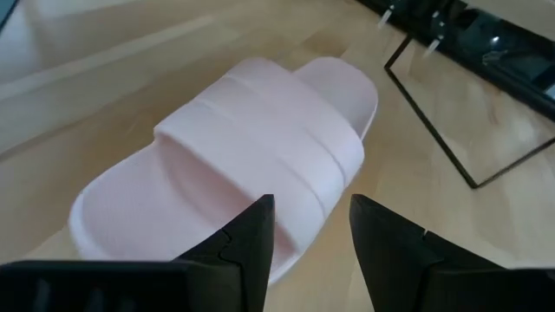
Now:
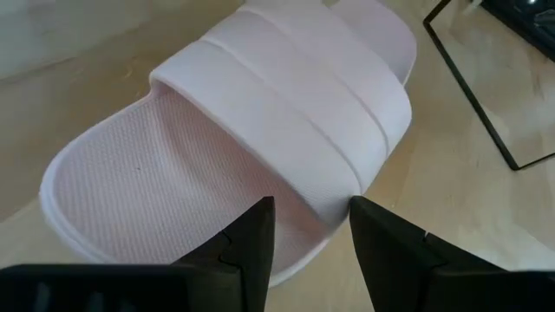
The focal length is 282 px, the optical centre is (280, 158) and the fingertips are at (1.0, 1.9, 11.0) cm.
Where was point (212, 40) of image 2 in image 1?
[204, 101]
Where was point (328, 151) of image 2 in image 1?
[297, 185]
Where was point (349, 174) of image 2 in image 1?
[315, 203]
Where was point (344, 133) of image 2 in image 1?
[310, 170]
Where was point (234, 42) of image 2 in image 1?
[221, 101]
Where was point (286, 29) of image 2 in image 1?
[260, 91]
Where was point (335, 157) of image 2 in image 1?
[303, 189]
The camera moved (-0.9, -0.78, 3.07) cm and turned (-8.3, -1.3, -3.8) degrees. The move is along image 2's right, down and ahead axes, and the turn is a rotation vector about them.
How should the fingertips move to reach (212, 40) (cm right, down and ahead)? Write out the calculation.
In image 1: (204, 101)
Lens distortion: small, but there's too little parallax to triangulate reliably
Depth by eye: about 10.3 cm
Right of the camera = (x - centre x) * depth / focal length = (212 - 280) * 10.3 / 282 = -2.5 cm
Down from the camera = (y - centre y) * depth / focal length = (40 - 158) * 10.3 / 282 = -4.3 cm
From the fingertips = (right, down, depth) - fingertips = (-2.5, -4.3, 10.3) - (1.0, 1.9, 11.0) = (-3.5, -6.2, -0.7) cm
Would closing now pinch that exact spot? no
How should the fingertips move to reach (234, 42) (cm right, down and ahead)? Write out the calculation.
In image 1: (221, 101)
Lens distortion: small
With the camera's turn undone = (221, 101) rotated by (8.3, 1.3, 3.8) degrees = (231, 53)
Disparity in y = 53 - 42 = 11 px
Pixels from centre = 53 - 158 = -105 px
Depth = (focal length * move down - pixels from centre * move ahead) / disparity = (282 * (-0.78) - (-105) * 3.07) / 11 = (-219.96 - (-322.35)) / 11 = 102.39 / 11 = 9.3 cm
Right of the camera = (x - centre x) * depth / focal length = (234 - 280) * 9.3 / 282 = -1.5 cm
Down from the camera = (y - centre y) * depth / focal length = (42 - 158) * 9.3 / 282 = -3.8 cm
From the fingertips = (right, down, depth) - fingertips = (-1.5, -3.8, 9.3) - (1.0, 1.9, 11.0) = (-2.5, -5.7, -1.7) cm
Would closing now pinch that exact spot? no
